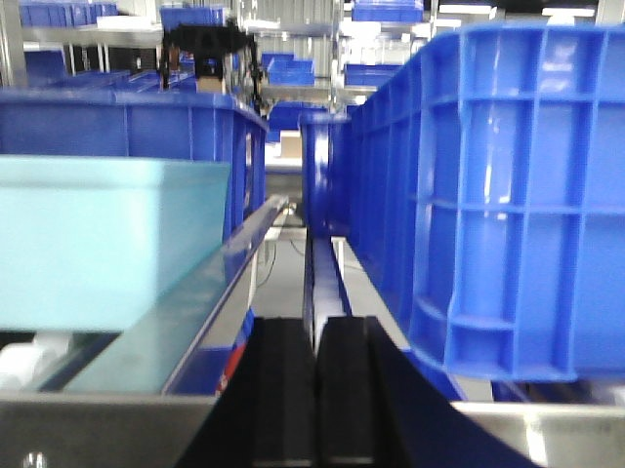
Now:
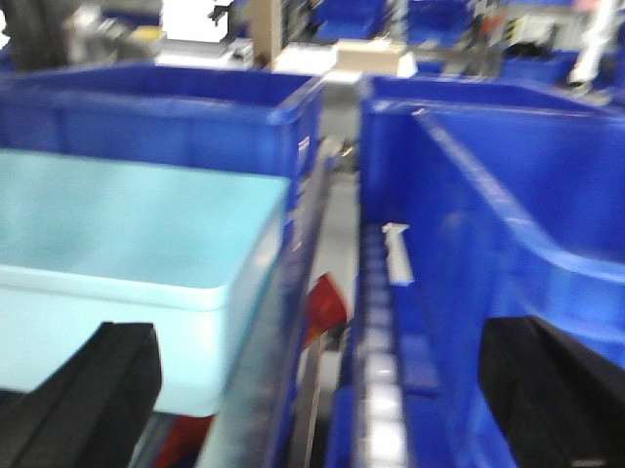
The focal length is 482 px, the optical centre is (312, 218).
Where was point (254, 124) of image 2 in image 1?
[196, 108]
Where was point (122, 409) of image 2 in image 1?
on the gripper
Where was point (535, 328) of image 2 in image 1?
on the gripper
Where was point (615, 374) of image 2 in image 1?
on the gripper
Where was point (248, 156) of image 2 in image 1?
[191, 145]
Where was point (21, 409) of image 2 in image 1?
on the gripper
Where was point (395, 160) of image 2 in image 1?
[336, 166]
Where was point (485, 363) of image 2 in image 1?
on the gripper
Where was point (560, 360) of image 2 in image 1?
on the gripper
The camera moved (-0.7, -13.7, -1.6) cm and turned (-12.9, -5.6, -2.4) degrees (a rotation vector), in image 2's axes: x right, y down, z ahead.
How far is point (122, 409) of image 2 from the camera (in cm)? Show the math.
In image 1: it moves with the camera, so can't triangulate
Estimated depth: about 9.4 cm
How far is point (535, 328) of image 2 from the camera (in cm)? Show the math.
In image 1: it moves with the camera, so can't triangulate
Estimated depth: about 10.6 cm
